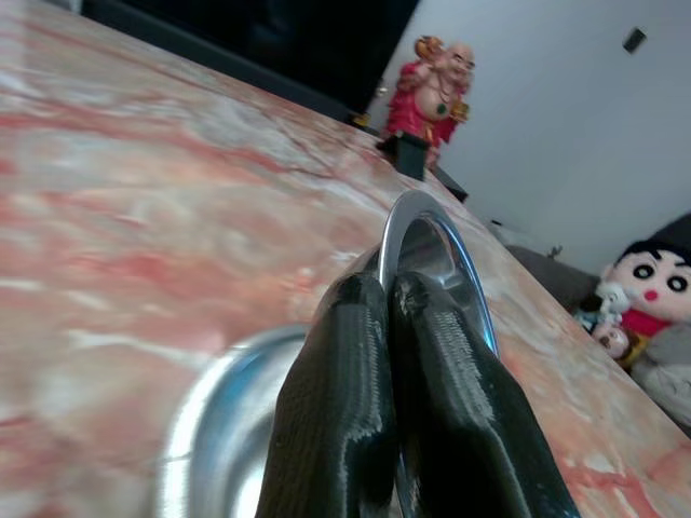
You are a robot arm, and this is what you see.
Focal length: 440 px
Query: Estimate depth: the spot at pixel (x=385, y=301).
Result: 8.6 centimeters
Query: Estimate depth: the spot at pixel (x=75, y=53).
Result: 51.7 centimeters
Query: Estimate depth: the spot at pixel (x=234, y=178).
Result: 43.3 centimeters
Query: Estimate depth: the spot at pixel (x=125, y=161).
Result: 36.4 centimeters
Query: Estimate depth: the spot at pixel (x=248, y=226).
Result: 37.1 centimeters
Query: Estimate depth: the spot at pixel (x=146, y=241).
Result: 29.3 centimeters
